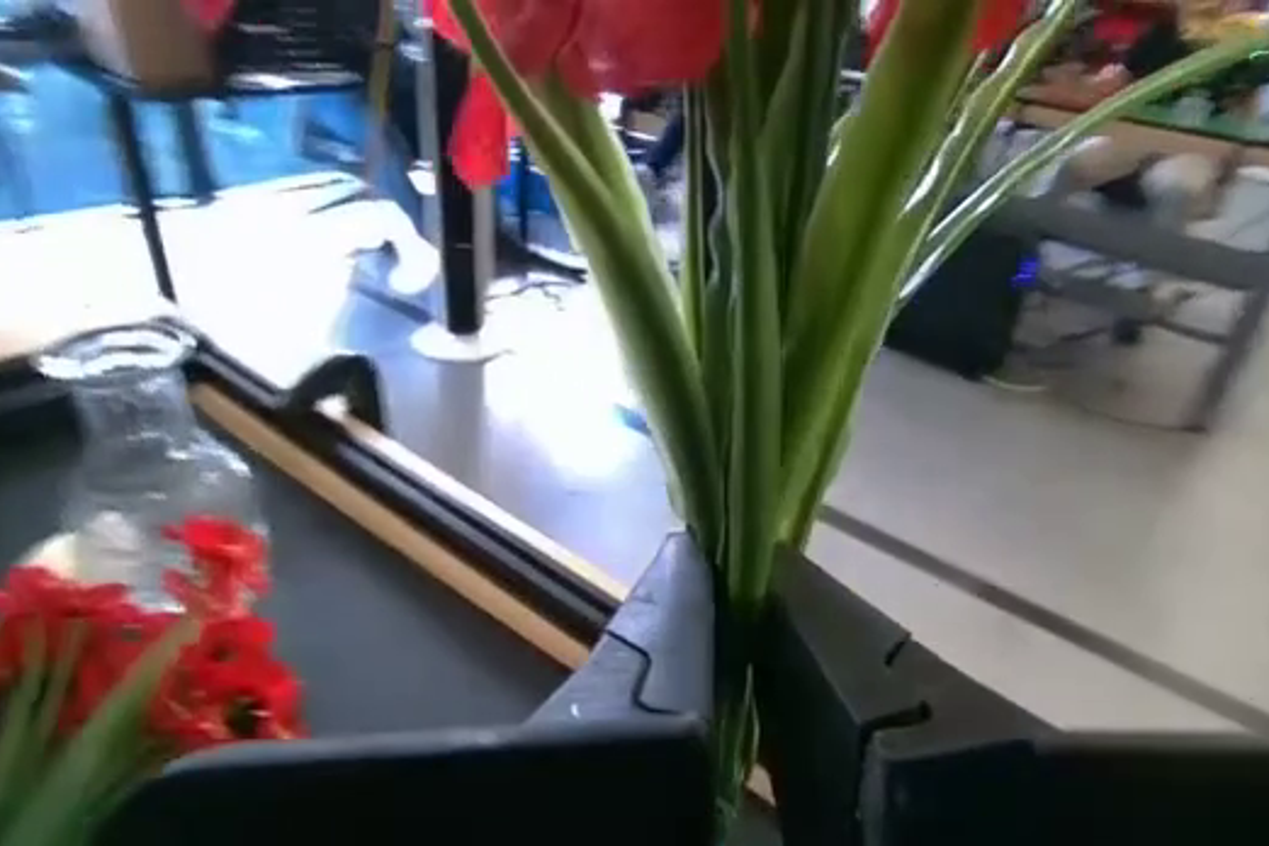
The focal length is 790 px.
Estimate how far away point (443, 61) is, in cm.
213.3
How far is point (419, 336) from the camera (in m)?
2.53
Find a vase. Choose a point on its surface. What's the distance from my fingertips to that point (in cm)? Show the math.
Where the fingertips would meet: pixel (758, 572), depth ~ 10.9 cm
Vase: pixel (161, 475), depth ~ 32.5 cm
Ahead = object depth - fingertip depth = 32.5 - 10.9 = 21.6 cm
Right of the fingertips ~ -22.6 cm
Down from the fingertips ~ -0.3 cm
Distance = sqrt(ahead**2 + right**2 + down**2) = sqrt(21.6**2 + (-22.6)**2 + (-0.3)**2) = 31.3 cm
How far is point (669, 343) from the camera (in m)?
0.10
